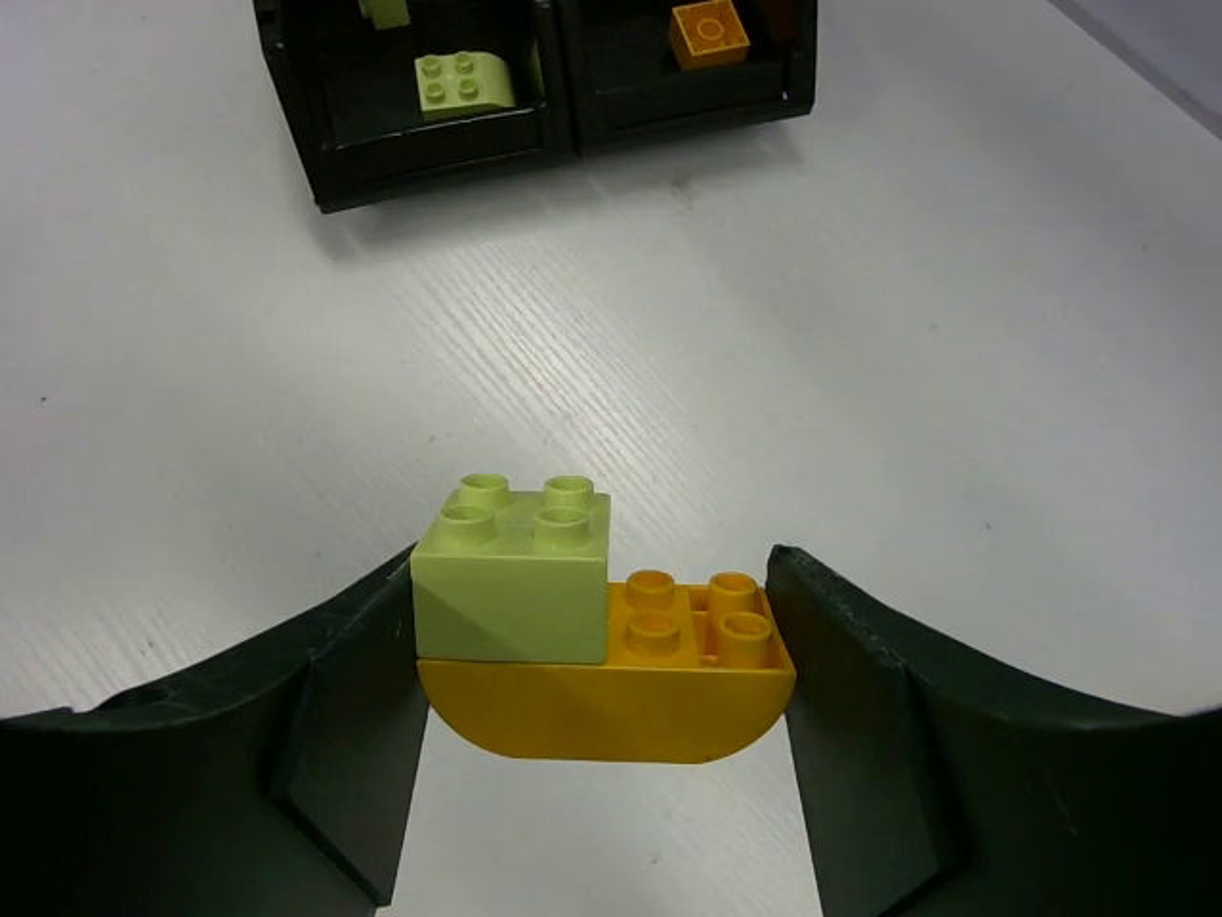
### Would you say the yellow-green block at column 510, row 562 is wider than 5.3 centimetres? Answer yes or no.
no

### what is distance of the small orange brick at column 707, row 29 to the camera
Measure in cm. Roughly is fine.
38 centimetres

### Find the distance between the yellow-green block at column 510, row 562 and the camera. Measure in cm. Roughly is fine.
12 centimetres

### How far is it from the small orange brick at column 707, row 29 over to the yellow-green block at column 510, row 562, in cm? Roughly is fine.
36 centimetres

